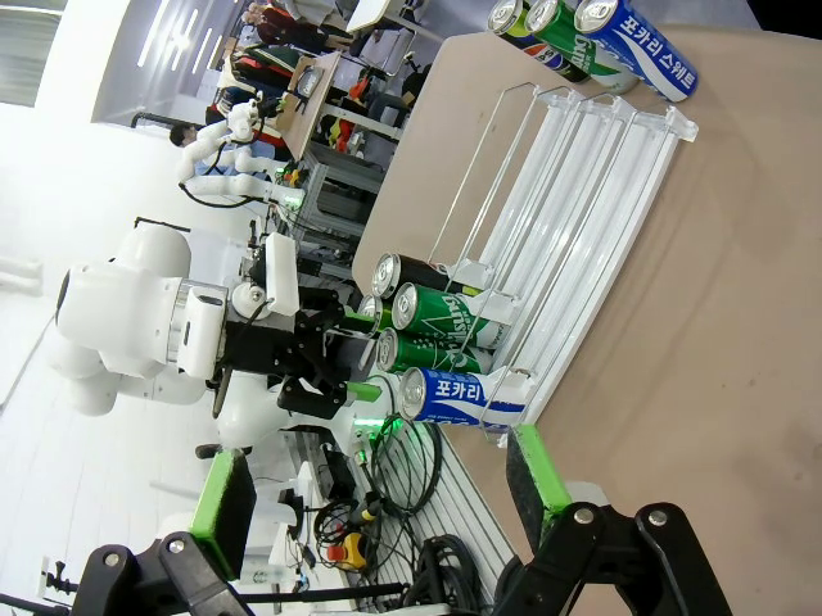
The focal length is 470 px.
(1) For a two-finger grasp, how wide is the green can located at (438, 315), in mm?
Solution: 50
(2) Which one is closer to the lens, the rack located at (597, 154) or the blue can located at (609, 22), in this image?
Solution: blue can
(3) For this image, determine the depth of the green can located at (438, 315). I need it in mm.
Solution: 491
